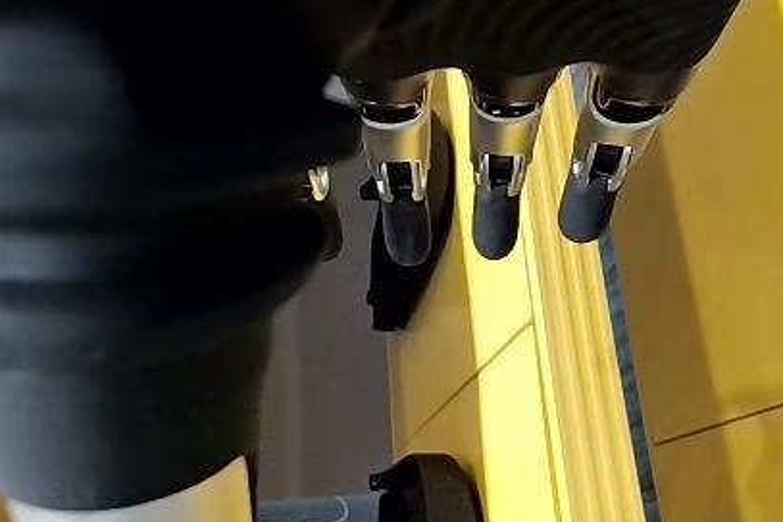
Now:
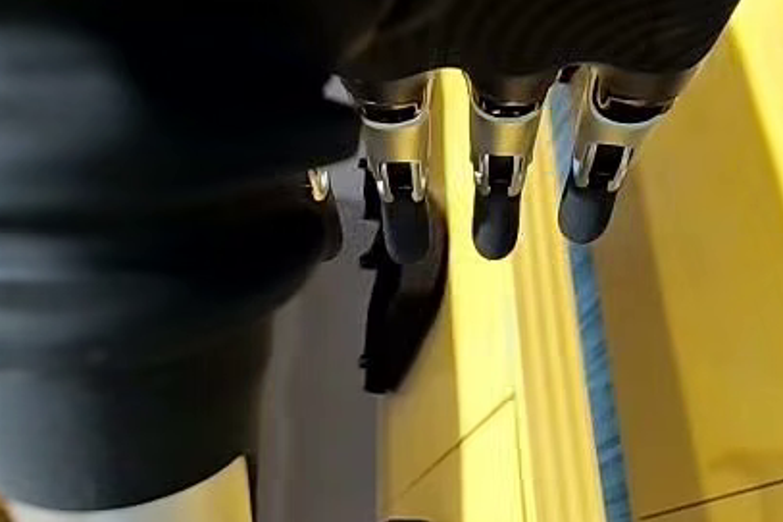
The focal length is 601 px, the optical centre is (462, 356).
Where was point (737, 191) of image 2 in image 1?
[756, 96]
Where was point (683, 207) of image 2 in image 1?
[698, 117]
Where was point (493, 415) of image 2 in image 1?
[511, 343]
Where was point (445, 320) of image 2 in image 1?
[453, 249]
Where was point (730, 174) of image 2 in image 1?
[748, 77]
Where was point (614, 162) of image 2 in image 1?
on the gripper
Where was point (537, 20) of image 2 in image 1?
on the gripper
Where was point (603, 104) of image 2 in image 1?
on the gripper
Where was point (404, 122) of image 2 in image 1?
on the gripper
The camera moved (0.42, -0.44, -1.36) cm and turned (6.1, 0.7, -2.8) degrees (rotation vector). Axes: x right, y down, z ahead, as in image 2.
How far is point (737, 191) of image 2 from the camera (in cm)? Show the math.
In image 1: (756, 96)
Lens distortion: small
With the camera's turn undone = (756, 96) rotated by (-6.1, -0.7, 2.8) degrees = (746, 184)
Shift in x = 746 − 737 = 9 px, too small to triangulate
Estimated depth ≈ 65.8 cm
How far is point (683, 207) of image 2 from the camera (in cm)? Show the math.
In image 1: (698, 117)
Lens distortion: small
With the camera's turn undone = (698, 117) rotated by (-6.1, -0.7, 2.8) degrees = (691, 200)
Shift in x = 691 − 683 = 8 px, too small to triangulate
Estimated depth ≈ 74.4 cm
